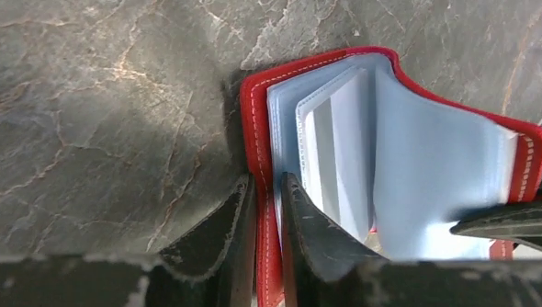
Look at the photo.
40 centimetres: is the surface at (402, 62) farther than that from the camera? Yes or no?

No.

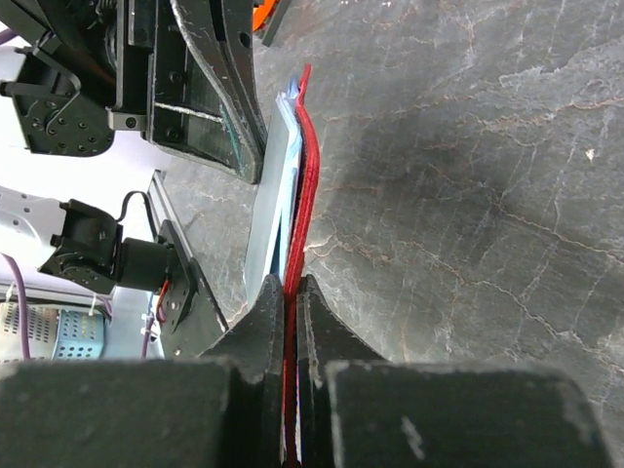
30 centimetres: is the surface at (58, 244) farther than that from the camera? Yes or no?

Yes.

